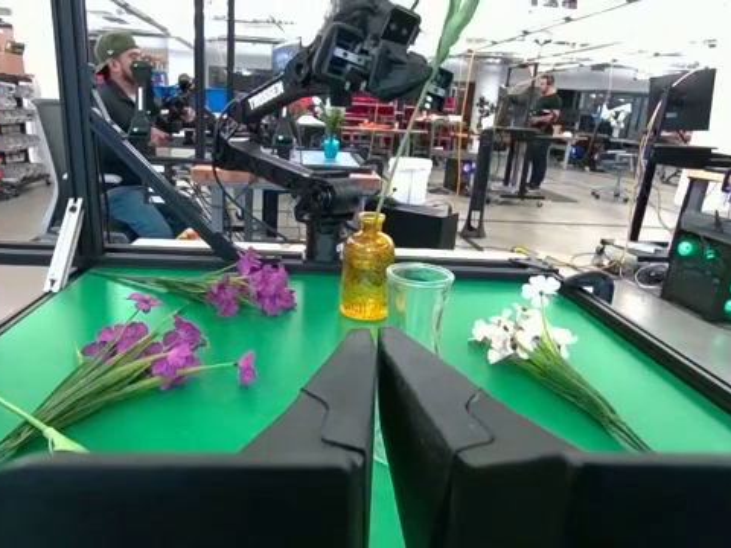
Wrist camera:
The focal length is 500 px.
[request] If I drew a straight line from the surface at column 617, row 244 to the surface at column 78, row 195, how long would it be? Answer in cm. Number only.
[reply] 404.1
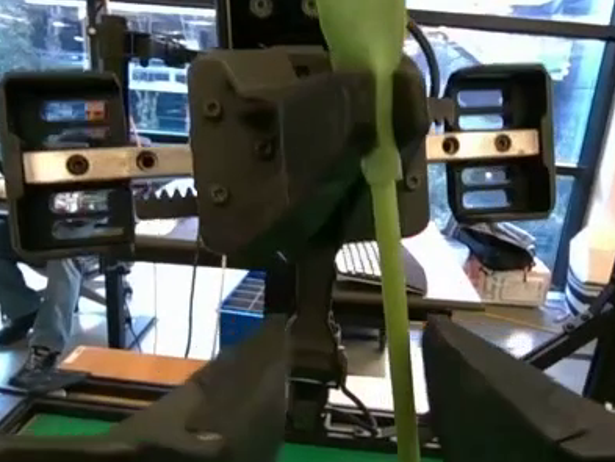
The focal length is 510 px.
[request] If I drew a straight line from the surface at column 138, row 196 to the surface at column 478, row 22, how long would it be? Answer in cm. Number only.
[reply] 340.5
